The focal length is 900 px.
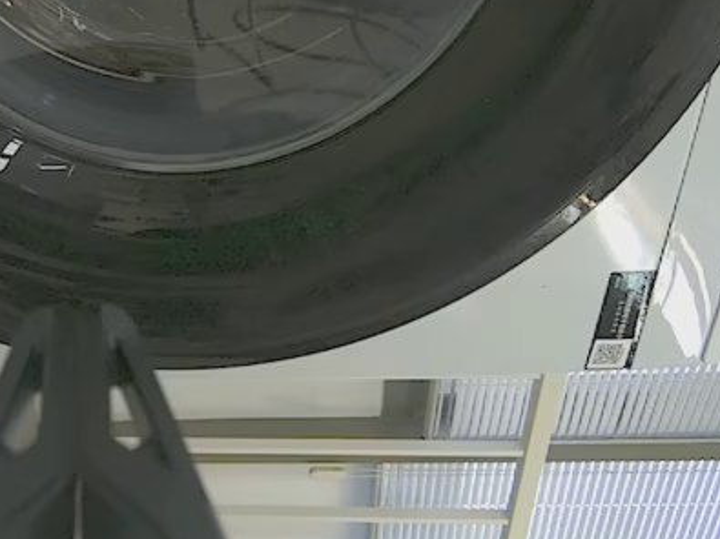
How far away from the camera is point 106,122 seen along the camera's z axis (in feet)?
1.29

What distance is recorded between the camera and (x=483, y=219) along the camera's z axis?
39.4 centimetres

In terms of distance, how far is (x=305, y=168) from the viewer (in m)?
0.39

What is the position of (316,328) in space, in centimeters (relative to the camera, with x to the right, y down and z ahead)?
(-2.0, 2.6, 40.0)

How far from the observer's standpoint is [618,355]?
488mm

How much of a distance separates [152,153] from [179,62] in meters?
0.05

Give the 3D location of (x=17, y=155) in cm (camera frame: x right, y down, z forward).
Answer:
(-14.7, -4.8, 36.6)

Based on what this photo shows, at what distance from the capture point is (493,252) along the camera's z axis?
400mm

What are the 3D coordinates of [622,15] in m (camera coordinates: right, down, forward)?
(0.095, -0.096, 0.365)

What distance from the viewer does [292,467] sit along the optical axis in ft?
5.17

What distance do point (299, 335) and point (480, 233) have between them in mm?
86

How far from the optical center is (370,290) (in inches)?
15.76

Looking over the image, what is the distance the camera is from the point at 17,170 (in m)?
0.37

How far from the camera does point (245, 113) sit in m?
0.40
